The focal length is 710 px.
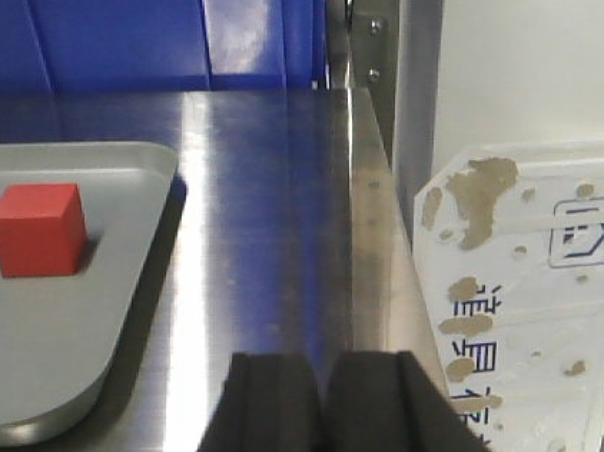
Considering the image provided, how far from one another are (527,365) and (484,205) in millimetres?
265

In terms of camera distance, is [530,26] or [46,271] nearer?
[46,271]

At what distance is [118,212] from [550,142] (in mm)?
595

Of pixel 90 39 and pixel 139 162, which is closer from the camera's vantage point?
pixel 139 162

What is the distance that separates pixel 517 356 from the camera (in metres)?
0.982

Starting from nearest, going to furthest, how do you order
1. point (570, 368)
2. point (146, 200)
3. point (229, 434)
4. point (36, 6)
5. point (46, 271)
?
1. point (229, 434)
2. point (46, 271)
3. point (146, 200)
4. point (36, 6)
5. point (570, 368)

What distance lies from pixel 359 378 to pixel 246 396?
1.7cm

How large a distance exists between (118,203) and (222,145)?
10.5 centimetres

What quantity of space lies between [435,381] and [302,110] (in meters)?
0.312

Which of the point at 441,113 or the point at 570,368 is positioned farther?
the point at 570,368

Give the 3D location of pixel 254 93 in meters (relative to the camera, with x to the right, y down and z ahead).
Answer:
(-0.040, -0.112, 0.595)

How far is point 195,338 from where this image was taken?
0.325m

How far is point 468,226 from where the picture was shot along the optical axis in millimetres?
883

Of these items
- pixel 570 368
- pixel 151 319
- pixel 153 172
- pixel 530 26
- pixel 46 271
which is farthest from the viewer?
pixel 570 368

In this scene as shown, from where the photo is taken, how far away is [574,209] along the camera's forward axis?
88.6cm

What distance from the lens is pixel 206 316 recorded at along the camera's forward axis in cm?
33.8

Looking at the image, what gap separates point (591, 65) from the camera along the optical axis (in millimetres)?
808

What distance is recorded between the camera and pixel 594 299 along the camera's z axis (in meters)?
0.954

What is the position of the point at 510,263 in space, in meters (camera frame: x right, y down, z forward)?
(0.269, 0.049, 0.913)

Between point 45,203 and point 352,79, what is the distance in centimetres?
36.4

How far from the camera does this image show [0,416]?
0.284 meters

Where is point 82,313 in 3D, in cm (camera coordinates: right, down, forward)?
(-10.2, 4.1, 33.7)

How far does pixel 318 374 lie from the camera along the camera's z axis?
0.306m
